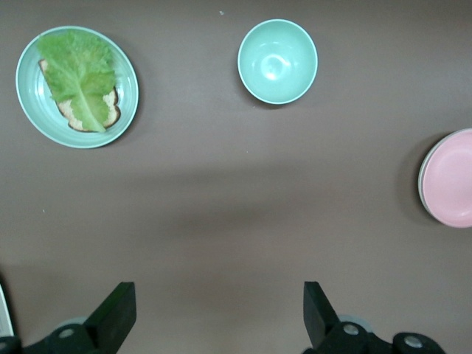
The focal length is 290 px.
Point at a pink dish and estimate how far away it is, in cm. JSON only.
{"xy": [450, 178], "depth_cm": 58.7}
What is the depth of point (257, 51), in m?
0.498
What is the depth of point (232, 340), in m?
0.630
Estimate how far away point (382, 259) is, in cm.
62.0
